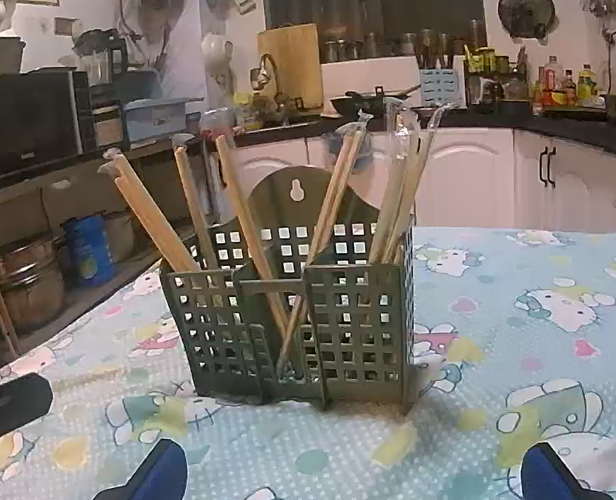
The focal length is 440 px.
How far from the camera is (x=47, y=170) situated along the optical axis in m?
0.999

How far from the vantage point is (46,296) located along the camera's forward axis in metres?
0.941

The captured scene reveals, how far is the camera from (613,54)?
148.5 cm

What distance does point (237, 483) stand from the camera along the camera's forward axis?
237 millimetres

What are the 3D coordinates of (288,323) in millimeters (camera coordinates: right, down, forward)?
(-14, 50, 298)

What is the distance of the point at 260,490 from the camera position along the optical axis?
0.229 metres

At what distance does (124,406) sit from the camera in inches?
12.88

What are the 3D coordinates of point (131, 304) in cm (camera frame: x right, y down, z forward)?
(-24.5, 6.7, 56.5)

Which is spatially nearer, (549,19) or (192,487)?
(192,487)

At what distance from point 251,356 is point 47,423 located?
20.5cm

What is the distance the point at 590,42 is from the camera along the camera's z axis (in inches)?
65.45

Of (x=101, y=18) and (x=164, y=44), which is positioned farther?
(x=164, y=44)

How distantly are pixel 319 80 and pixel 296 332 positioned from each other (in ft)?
6.870

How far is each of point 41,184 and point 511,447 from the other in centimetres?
112.9

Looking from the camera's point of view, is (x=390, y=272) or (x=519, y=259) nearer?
(x=390, y=272)

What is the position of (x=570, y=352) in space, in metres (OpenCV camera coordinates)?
(0.220, 0.079, 0.310)

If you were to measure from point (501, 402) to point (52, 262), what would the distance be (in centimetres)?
105.8

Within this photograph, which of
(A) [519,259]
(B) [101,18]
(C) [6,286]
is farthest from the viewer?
(B) [101,18]

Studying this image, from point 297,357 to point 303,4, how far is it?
2.463 metres

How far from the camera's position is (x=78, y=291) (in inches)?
44.03

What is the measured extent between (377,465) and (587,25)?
7.730 ft

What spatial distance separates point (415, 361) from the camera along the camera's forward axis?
339 millimetres

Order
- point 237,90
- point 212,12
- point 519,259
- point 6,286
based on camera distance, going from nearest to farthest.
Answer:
point 519,259, point 6,286, point 212,12, point 237,90
